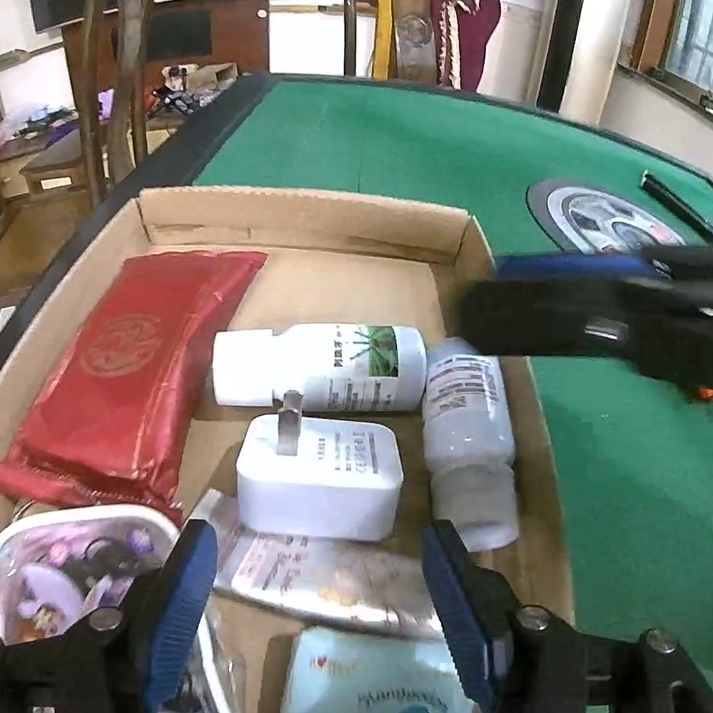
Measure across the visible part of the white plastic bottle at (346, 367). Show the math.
Actual span ≈ 7.9 cm
Edge pixels: (211, 367), (426, 367)
Apparent span = 426 - 211 = 215 px
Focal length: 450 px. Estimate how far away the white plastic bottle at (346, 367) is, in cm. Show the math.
Depth = focal length · actual span / apparent span = 450 · 7.9 / 215 = 16.5 cm
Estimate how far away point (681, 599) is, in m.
0.139
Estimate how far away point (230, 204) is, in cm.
24.4
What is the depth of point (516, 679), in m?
0.063
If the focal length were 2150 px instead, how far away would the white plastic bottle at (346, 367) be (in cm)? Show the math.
Depth = focal length · actual span / apparent span = 2150 · 7.9 / 215 = 79.0 cm
